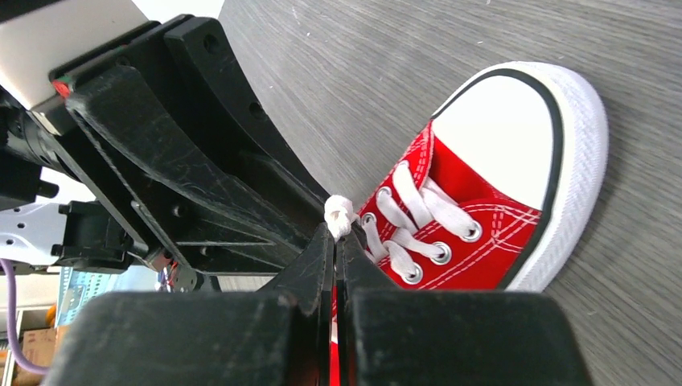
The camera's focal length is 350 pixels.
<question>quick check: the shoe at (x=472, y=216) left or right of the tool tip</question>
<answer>Pretty sure it's right.</answer>
